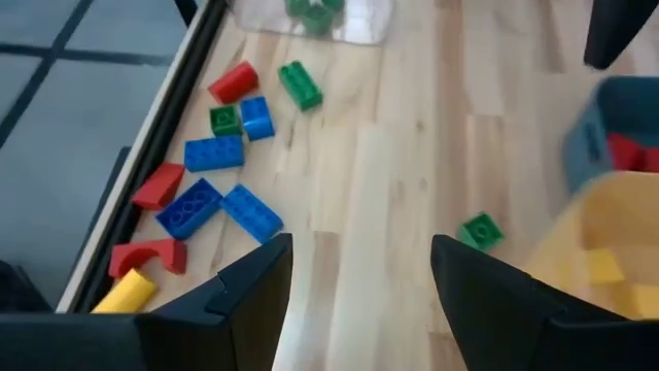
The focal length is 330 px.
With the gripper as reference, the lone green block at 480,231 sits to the right.
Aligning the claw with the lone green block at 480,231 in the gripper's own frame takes 136 mm to the right and 97 mm down.
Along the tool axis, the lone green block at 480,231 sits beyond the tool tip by 200 mm.
